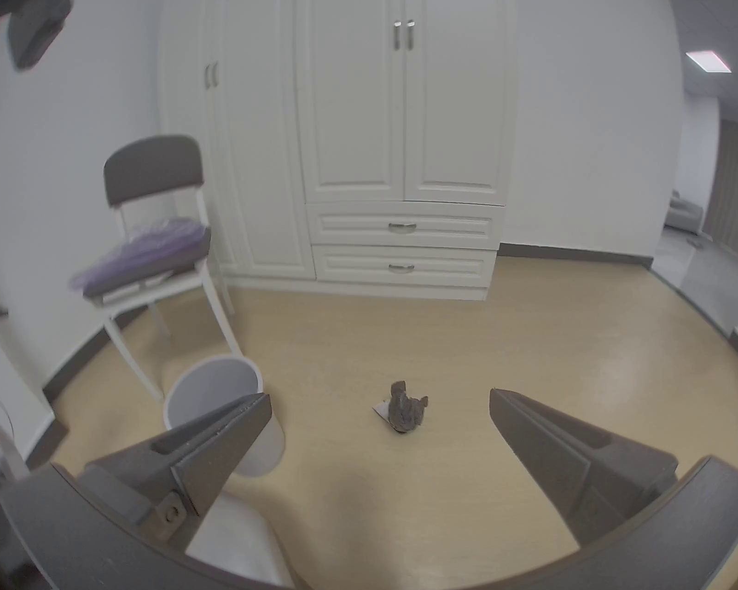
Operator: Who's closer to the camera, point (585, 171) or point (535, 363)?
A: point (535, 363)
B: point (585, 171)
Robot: A
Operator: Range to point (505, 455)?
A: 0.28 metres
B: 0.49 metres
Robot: B
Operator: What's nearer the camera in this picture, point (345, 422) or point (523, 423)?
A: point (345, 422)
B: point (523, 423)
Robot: B
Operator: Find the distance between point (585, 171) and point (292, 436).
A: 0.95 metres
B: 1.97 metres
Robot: B
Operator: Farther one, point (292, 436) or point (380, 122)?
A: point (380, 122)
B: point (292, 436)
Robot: A
